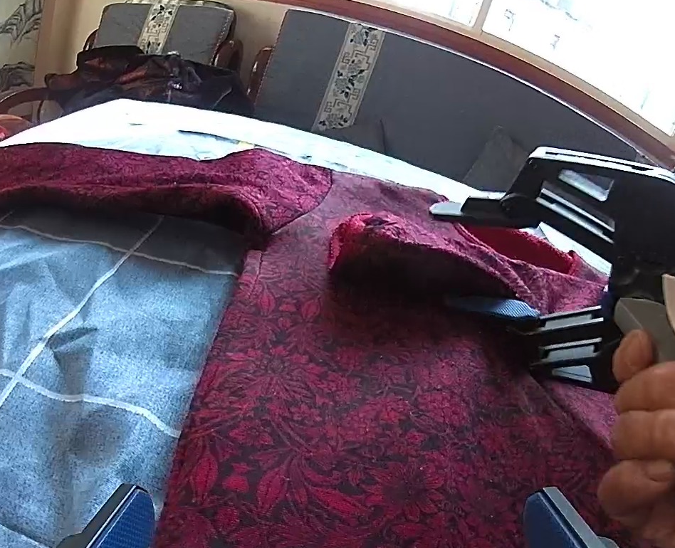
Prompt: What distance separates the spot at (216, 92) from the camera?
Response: about 1.00 m

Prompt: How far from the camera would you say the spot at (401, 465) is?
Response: about 0.16 m

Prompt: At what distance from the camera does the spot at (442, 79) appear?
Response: about 1.29 m

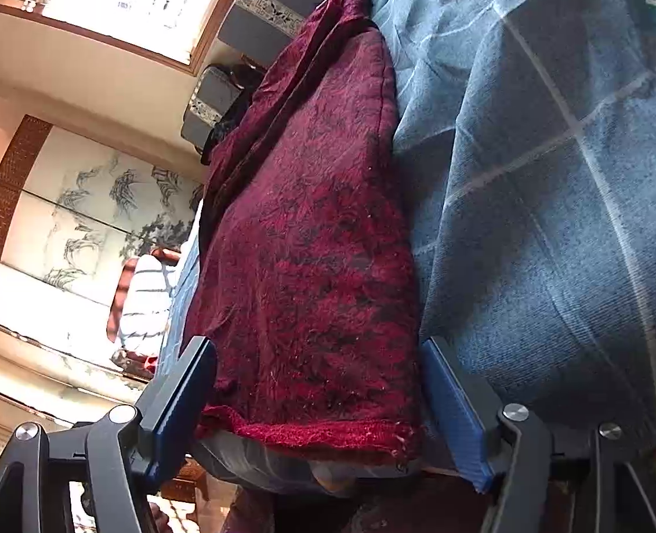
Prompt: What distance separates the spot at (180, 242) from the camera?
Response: about 2.23 m

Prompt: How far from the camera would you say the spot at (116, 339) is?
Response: about 1.61 m

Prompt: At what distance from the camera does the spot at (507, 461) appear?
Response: about 0.06 m

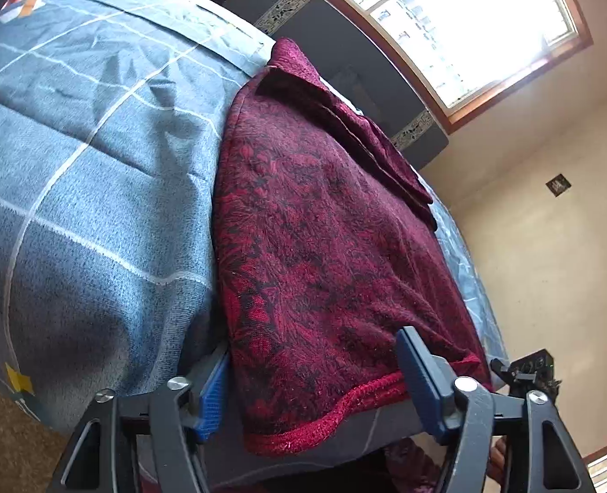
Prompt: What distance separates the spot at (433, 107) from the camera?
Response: about 1.53 m

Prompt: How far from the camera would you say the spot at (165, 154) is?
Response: about 0.15 m

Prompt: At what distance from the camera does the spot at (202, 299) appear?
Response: about 0.11 m

